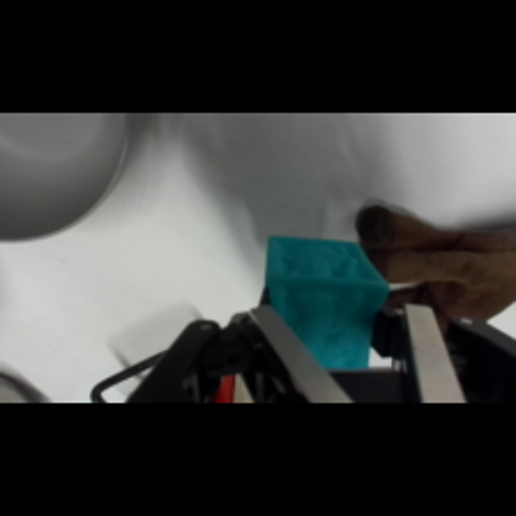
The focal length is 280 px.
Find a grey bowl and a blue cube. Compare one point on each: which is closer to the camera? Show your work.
Grey bowl: at (51, 173), depth ~ 20.4 cm
Blue cube: at (323, 302), depth ~ 12.8 cm
Depths: 12.8 < 20.4
Answer: blue cube
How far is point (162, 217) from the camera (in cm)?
22.5
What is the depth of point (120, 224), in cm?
22.7
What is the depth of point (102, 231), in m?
0.229
